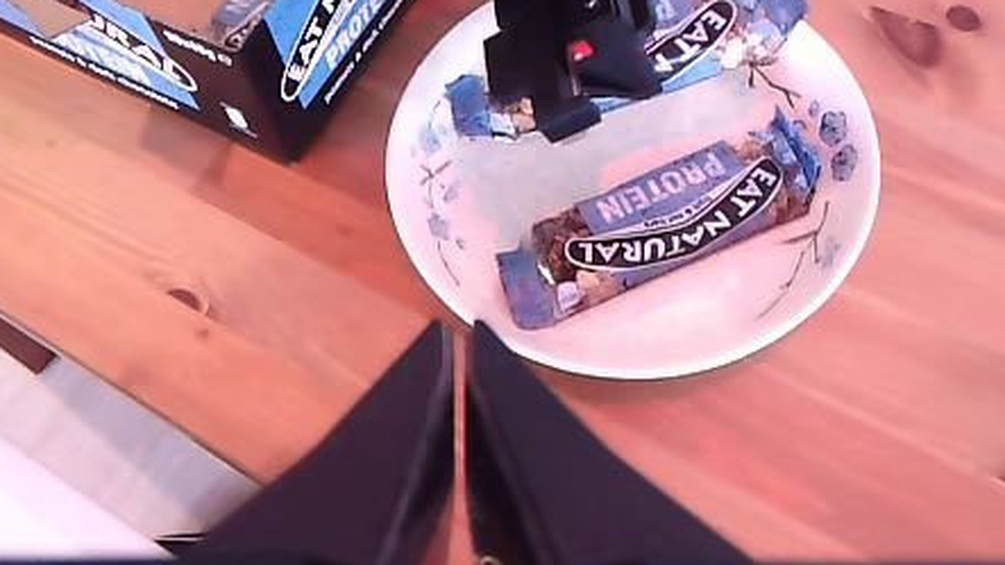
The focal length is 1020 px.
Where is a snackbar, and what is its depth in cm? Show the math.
Location: (722, 194)
Edges: (506, 294), (813, 153)
Span in pixels = sqrt((813 - 506)^2 + (294 - 153)^2) = 338 px
Actual span ≈ 13.2 cm
Depth = focal length * actual span / span in pixels = 1020 * 13.2 / 338 = 39.8 cm
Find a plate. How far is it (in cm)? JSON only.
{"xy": [468, 198], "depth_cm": 43.7}
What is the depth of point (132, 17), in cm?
42.2
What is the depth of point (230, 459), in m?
0.402
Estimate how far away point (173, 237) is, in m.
0.461
